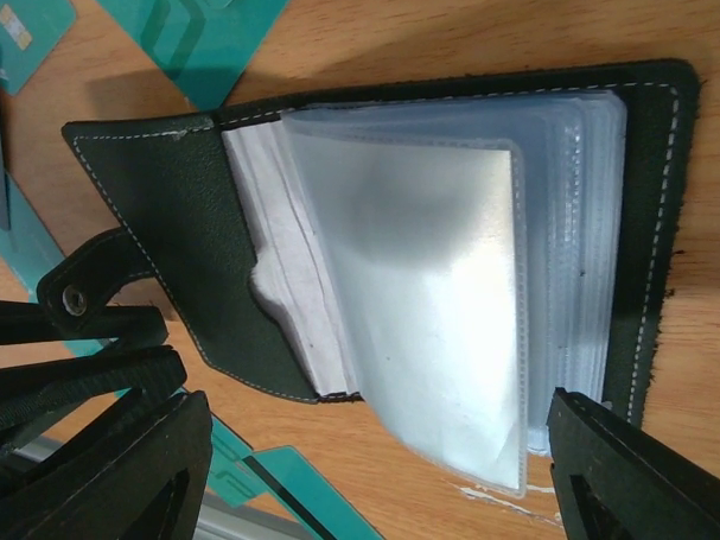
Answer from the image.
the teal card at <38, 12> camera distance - 5.1 in
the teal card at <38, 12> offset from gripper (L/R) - 3.8 in left
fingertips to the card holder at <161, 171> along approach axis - 1.9 in
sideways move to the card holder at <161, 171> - 2.3 in left
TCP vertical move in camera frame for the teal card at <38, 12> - up
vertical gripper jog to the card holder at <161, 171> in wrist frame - 1.5 in up
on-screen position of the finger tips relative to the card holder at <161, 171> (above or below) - below
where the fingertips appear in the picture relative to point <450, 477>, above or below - above
